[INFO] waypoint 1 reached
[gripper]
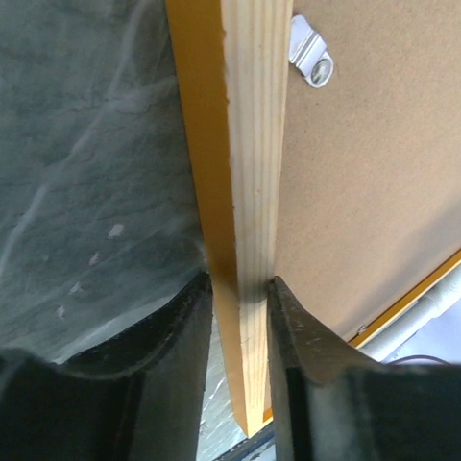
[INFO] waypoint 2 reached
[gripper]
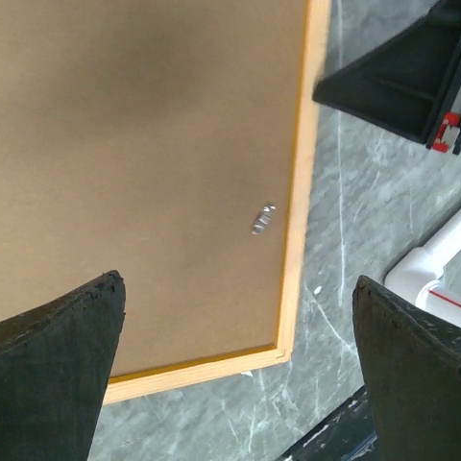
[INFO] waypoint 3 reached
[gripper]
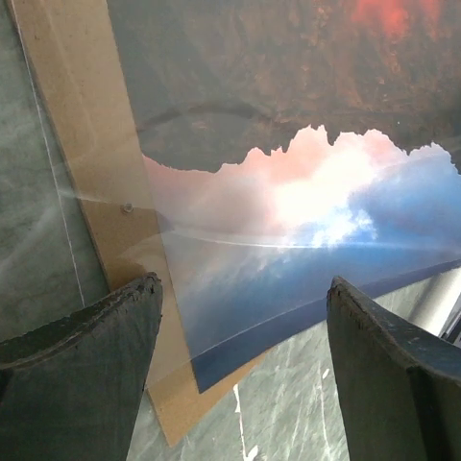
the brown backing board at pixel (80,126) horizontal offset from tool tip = Left 5 cm.
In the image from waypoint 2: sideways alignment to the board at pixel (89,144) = Left 9 cm.
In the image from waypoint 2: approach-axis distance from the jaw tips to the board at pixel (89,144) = 11 cm.
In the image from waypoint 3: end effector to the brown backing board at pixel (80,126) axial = 2 cm.
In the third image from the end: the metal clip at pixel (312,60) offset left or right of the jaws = Right 2 cm.
